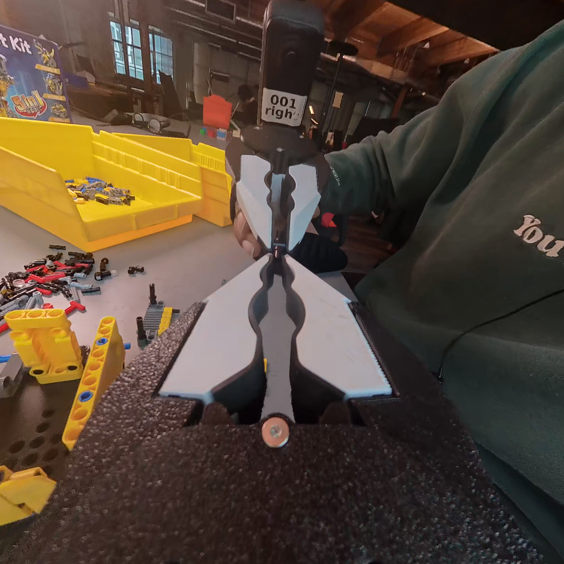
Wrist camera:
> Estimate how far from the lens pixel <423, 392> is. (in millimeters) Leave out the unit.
64
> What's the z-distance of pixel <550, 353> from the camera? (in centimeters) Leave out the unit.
14.6
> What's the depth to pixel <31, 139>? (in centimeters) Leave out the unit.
40.7
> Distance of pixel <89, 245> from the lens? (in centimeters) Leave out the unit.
30.2
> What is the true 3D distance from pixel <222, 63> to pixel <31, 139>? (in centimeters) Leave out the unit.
612.7
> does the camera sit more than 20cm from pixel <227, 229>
Yes.
